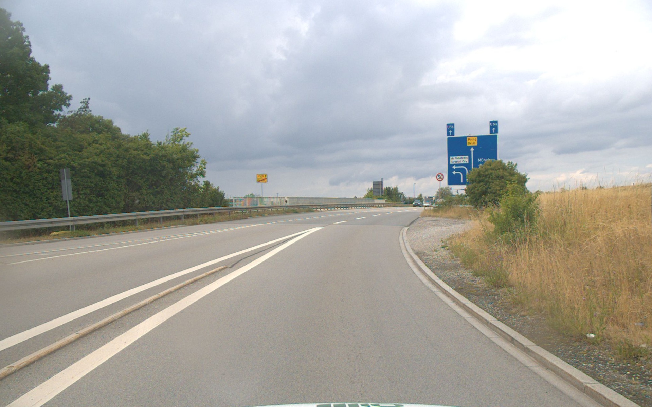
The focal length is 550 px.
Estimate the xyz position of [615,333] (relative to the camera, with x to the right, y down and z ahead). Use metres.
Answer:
(2.96, 1.32, 5.70)

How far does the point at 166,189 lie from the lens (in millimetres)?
35579

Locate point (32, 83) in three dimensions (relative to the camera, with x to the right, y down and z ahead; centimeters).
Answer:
(-1774, -661, 3251)

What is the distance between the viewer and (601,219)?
38.3 feet

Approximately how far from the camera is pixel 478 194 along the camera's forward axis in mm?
32104

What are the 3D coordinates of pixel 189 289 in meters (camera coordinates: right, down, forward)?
(-2.47, 1.49, 9.56)

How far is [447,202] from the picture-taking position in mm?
38734

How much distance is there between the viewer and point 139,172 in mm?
33143

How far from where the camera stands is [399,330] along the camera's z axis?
21.8 feet

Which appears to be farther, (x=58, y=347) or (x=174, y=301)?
(x=174, y=301)

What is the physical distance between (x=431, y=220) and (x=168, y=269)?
21427mm

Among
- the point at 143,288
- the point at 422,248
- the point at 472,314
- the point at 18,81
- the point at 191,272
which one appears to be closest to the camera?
the point at 472,314

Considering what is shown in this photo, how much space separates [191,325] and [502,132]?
118 ft

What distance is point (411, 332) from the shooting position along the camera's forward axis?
258 inches

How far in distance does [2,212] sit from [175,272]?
19.0m

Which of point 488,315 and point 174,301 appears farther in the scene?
point 174,301

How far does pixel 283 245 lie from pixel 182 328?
38.2ft

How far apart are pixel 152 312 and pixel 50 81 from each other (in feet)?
103

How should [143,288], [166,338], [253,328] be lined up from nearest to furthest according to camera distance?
1. [166,338]
2. [253,328]
3. [143,288]

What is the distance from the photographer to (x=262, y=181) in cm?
4213

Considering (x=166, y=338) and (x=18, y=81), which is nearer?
(x=166, y=338)

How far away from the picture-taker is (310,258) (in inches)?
583

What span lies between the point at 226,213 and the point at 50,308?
114 feet
